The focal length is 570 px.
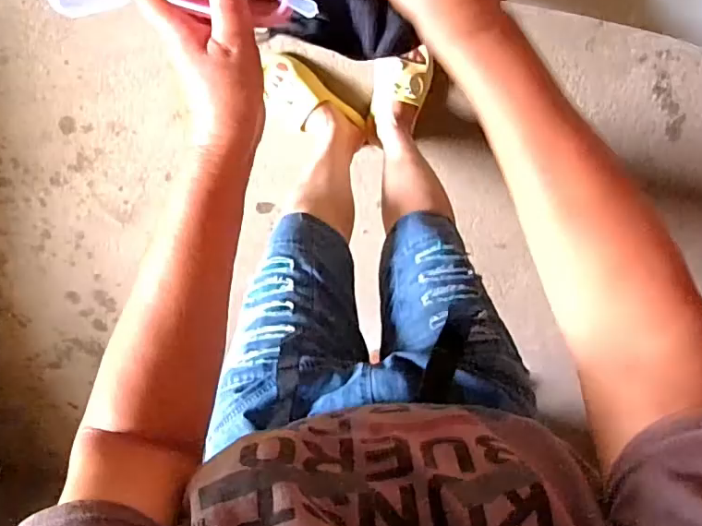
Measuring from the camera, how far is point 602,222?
0.278m

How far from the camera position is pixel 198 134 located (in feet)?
1.060

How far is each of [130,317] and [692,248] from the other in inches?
58.00

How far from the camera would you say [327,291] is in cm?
71.2

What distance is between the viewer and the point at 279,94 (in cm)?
107.2

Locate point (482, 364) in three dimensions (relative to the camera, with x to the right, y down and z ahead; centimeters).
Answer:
(14.0, 10.6, 58.7)

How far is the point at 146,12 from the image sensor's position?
297 mm

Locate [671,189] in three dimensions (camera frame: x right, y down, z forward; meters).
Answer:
(0.795, -0.191, 1.245)

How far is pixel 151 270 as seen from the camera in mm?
332

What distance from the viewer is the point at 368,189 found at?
1.307 meters

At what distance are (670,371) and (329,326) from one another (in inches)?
17.99

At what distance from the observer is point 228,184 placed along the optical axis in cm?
33.0

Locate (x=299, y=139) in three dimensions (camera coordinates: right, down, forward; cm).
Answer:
(-10.1, -25.0, 113.5)

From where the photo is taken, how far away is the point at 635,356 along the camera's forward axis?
267 millimetres
